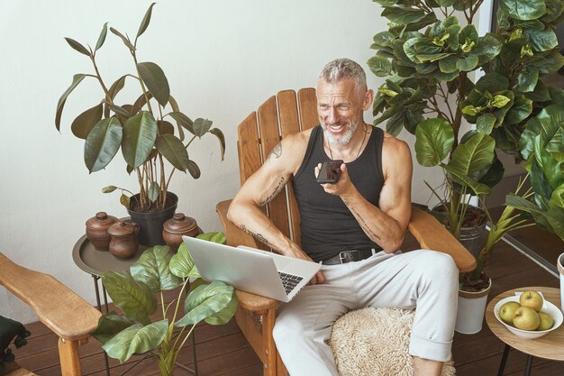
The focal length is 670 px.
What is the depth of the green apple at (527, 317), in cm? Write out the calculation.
Edge pixels: (512, 320), (540, 319)
Real span ≈ 9.3 cm
Span in the image = √((540 - 512)² + (320 - 319)²) = 28 px
Distance from the camera = focal length × real span / span in the image = 670 × 9.3 / 28 = 222.5 cm
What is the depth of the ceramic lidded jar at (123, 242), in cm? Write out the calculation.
Edge pixels: (123, 219), (123, 259)
Real span ≈ 15.0 cm
Span in the image = 259 - 219 = 40 px
Distance from the camera = focal length × real span / span in the image = 670 × 15.0 / 40 = 251.2 cm
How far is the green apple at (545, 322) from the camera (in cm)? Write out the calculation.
Edge pixels: (543, 312), (543, 330)
Real span ≈ 6.3 cm
Span in the image = 330 - 312 = 18 px
Distance from the camera = focal length × real span / span in the image = 670 × 6.3 / 18 = 234.5 cm
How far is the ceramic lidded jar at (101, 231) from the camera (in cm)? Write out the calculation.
Edge pixels: (105, 212), (95, 248)
Real span ≈ 14.3 cm
Span in the image = √((105 - 95)² + (248 - 212)²) = 37 px
Distance from the camera = focal length × real span / span in the image = 670 × 14.3 / 37 = 258.9 cm
